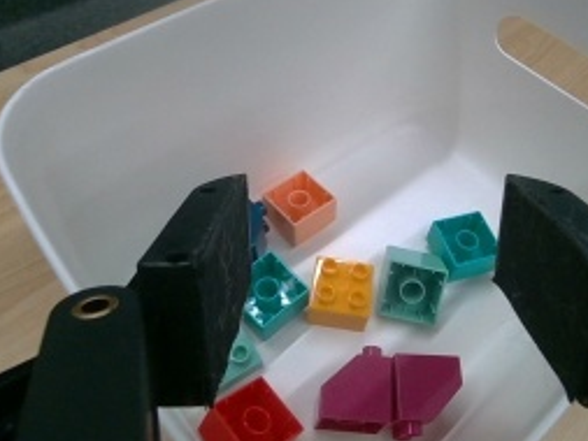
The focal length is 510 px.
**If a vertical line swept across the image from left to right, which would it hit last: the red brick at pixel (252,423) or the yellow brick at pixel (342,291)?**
the yellow brick

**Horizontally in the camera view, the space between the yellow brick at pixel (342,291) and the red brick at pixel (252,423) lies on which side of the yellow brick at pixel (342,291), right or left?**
left

